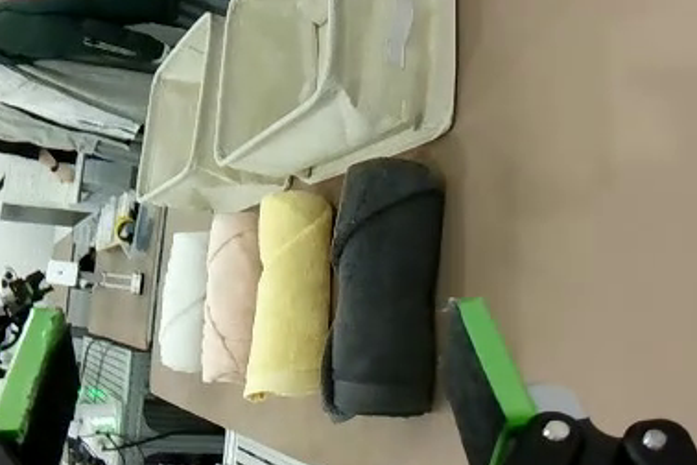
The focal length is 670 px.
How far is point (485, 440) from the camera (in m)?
0.103
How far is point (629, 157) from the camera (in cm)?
38.7
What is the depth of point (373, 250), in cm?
51.7
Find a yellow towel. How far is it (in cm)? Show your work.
Location: (292, 320)
Endpoints: (283, 396), (301, 192)
Span in pixels = √((301 − 283)² + (396 − 192)²) = 205 px
Actual span ≈ 20.9 cm
Depth = focal length × actual span ÷ span in pixels = 670 × 20.9 ÷ 205 = 68.3 cm
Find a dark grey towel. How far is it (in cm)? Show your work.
Location: (382, 345)
Endpoints: (376, 414), (390, 160)
Span in pixels = √((390 − 376)² + (414 − 160)²) = 254 px
Actual span ≈ 20.2 cm
Depth = focal length × actual span ÷ span in pixels = 670 × 20.2 ÷ 254 = 53.3 cm
